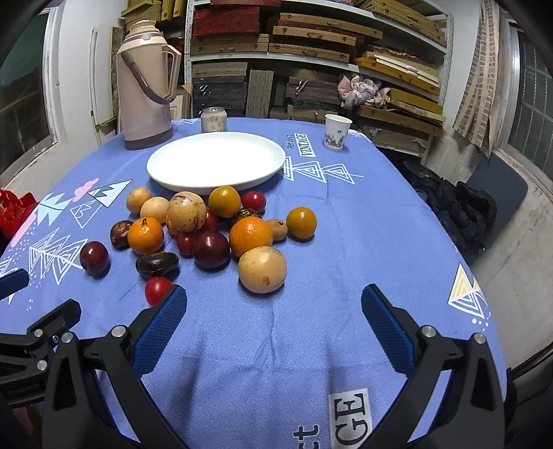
Taking depth into account, the small red tomato at (x=157, y=289) and the empty white plate at (x=216, y=161) are 11.6 inches apart.
Of the small red tomato at (x=157, y=289) and the tall beige thermos at (x=147, y=83), the more distant from the viewpoint is the tall beige thermos.
The empty white plate at (x=216, y=161) lies at roughly 15.5 inches from the camera.
The estimated depth of the paper cup at (x=336, y=132) from the camera is 19.1 inches.
The real-world distance between the small can at (x=213, y=119) and pixel (x=216, y=75) is approximately 42.9 inches.
Seen from the camera, the small can at (x=213, y=119) lies at a depth of 17.1 inches.
As for pixel (x=96, y=173) and pixel (x=216, y=75), the farther away is pixel (x=216, y=75).
